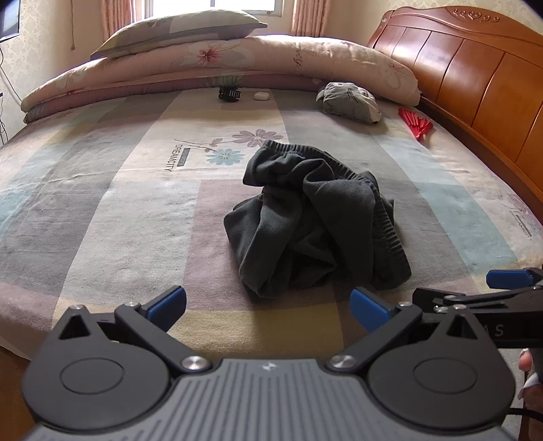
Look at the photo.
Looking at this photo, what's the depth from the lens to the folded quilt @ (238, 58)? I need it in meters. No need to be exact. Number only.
0.75
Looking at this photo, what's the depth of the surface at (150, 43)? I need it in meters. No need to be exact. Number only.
0.71
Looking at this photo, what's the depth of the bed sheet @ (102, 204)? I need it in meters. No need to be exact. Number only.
0.35
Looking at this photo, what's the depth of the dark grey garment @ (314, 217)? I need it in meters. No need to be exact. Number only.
0.27
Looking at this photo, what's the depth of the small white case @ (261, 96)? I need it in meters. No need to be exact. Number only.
0.76
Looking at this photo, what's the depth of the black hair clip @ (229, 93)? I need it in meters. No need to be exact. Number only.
0.72
